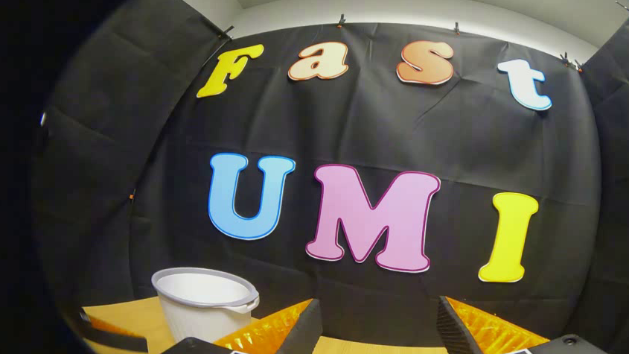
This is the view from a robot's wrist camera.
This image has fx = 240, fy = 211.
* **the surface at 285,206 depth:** 68.4 centimetres
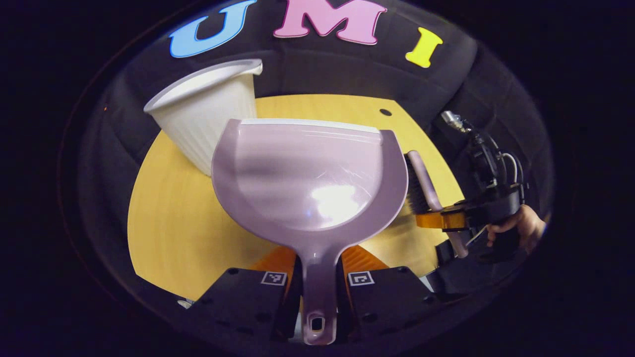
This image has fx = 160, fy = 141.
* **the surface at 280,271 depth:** 8.5 centimetres
